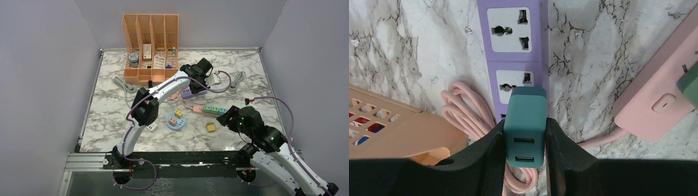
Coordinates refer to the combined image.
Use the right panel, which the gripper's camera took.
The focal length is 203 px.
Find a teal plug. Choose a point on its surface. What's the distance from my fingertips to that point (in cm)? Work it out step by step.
Where the fingertips would meet: at (526, 123), depth ≈ 14.9 cm
Teal plug: at (525, 118), depth ≈ 12.4 cm
Forward = object depth - fingertip depth = 12.4 - 14.9 = -2.5 cm
Right of the fingertips ≈ 0.0 cm
Down from the fingertips ≈ -0.6 cm
Total distance = √(forward² + right² + down²) = √((-2.5)² + 0.0² + (-0.6)²) = 2.6 cm
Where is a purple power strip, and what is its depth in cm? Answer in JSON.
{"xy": [513, 60], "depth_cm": 16.7}
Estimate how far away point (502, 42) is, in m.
0.162
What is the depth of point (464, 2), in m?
0.184
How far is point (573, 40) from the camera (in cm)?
17.8
